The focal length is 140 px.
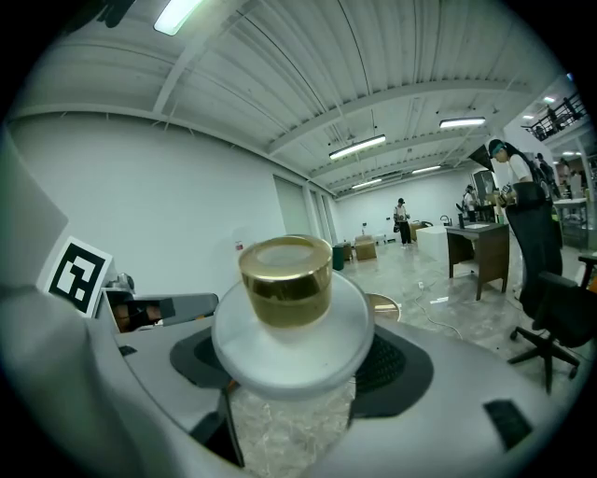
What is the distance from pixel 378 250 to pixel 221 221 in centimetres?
485.0

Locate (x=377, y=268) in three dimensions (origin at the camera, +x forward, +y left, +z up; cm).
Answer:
(293.8, -175.6, -59.6)

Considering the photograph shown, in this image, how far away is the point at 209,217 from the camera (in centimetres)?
144.6

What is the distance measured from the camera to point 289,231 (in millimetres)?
3072

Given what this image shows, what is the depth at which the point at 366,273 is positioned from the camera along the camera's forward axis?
2.84 metres

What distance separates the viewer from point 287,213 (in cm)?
314.1

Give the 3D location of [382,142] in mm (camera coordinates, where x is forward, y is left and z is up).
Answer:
(2762, -2051, 2452)

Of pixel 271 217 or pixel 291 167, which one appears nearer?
pixel 271 217

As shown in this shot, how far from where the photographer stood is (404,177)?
4628mm

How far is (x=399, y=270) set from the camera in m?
2.44

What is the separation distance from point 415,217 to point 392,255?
2.63 meters

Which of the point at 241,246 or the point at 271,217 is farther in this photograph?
the point at 271,217

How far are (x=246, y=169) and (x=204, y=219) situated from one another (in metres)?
1.15

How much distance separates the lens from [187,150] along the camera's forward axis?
1244 millimetres

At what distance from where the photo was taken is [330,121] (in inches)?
67.52

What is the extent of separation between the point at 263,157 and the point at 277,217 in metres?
1.22

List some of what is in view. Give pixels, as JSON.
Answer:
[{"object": "shiny gold cap", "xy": [284, 279]}, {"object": "container", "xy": [290, 330]}]
